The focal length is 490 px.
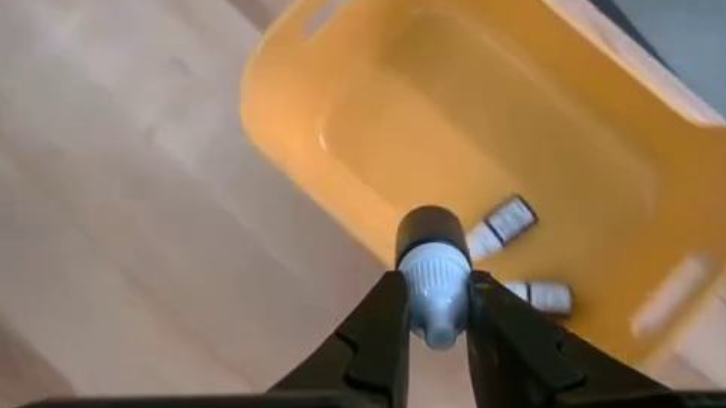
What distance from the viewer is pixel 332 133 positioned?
0.276 meters

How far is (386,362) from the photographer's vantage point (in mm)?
65

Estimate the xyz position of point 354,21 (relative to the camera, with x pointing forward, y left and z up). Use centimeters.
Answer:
(23.7, 0.4, 8.8)

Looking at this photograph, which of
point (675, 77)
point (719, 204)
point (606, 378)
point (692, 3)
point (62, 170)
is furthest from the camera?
point (692, 3)

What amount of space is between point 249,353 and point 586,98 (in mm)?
232

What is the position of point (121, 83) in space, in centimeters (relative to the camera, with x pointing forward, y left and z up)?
(29.9, 14.4, 7.2)

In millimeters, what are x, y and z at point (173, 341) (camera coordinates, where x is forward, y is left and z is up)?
(284, 108, -78)

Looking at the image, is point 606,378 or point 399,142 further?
point 399,142

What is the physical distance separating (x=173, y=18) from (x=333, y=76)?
11.4cm

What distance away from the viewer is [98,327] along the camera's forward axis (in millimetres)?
290

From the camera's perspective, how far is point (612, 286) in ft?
0.810

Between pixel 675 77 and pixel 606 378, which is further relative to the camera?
pixel 675 77

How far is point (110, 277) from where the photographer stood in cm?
29.1

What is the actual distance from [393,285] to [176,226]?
224 millimetres

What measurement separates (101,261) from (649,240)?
0.307m

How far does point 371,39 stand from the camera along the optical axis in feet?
0.850

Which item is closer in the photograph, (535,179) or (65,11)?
(535,179)

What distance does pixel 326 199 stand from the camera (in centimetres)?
21.5

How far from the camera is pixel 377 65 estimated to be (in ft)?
0.892

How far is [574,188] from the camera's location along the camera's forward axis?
26.0 cm

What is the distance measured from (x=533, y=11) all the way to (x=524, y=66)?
34mm

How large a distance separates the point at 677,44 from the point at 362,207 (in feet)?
3.798

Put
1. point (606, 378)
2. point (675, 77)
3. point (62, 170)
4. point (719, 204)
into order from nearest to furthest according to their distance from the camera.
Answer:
1. point (606, 378)
2. point (719, 204)
3. point (675, 77)
4. point (62, 170)
